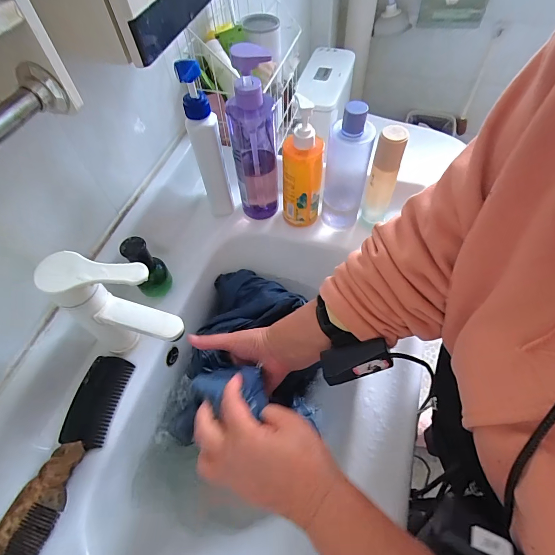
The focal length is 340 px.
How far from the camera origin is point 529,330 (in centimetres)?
21.7

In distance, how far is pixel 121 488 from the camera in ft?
1.447

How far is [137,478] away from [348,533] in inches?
13.15

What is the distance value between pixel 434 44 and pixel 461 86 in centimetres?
27.1

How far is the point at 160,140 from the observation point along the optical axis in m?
0.589

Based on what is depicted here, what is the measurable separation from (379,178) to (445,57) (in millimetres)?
1282

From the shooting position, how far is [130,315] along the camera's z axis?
0.384 metres

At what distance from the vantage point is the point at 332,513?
9.84 inches

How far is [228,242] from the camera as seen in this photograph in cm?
58.7

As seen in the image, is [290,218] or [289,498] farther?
[290,218]

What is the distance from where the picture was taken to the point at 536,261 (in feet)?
0.673

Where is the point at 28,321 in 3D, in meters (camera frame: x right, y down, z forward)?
(-0.311, 0.055, 0.419)

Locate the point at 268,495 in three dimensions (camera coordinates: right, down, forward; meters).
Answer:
(-0.008, 0.181, 0.280)

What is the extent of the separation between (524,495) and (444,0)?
5.191 feet

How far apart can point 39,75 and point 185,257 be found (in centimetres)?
32.6

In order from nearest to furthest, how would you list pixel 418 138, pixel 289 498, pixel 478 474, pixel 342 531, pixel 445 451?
pixel 342 531
pixel 289 498
pixel 478 474
pixel 445 451
pixel 418 138

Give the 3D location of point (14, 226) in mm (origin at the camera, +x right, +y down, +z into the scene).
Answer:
(-296, -57, 377)

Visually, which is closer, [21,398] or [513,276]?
[513,276]

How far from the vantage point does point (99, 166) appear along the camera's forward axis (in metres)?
0.466

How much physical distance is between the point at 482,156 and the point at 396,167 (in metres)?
0.248

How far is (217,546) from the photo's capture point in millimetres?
414

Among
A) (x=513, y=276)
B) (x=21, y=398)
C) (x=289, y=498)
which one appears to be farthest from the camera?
(x=21, y=398)

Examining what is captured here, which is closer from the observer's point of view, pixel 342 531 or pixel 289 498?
pixel 342 531
